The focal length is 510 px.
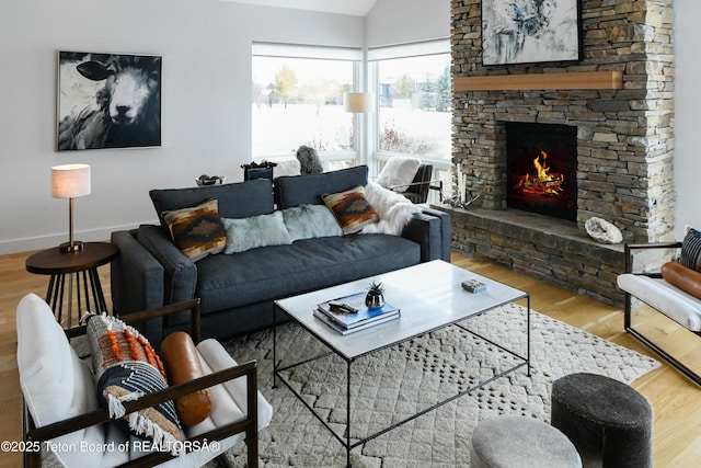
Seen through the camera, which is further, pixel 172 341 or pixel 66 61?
pixel 66 61

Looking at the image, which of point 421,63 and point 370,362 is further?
point 421,63

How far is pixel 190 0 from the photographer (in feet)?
19.5

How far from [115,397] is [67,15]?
503 centimetres

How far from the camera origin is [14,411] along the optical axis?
259 centimetres

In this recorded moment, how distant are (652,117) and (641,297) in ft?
4.86

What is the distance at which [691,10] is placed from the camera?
3789mm

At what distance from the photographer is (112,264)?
11.3ft

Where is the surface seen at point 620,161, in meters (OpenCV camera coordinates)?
(2.08, -0.56, 3.96)

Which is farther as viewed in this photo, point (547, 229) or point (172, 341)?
point (547, 229)

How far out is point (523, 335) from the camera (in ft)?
11.1

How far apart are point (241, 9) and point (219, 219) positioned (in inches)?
151

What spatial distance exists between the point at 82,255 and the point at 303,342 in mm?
1495

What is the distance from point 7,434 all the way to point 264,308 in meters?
1.45

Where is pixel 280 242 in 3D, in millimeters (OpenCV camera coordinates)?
(-513, 65, 3791)

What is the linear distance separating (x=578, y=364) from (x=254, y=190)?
253 cm

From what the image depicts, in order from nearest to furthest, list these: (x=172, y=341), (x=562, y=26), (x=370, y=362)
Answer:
(x=172, y=341), (x=370, y=362), (x=562, y=26)

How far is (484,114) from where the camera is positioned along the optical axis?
5062mm

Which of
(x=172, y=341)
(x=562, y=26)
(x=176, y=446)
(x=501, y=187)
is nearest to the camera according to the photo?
(x=176, y=446)

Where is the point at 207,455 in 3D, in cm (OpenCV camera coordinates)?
(-51, 79, 183)

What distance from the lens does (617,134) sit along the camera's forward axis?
12.9 ft

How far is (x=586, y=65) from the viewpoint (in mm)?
4090

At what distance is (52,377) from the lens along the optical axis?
1.57m
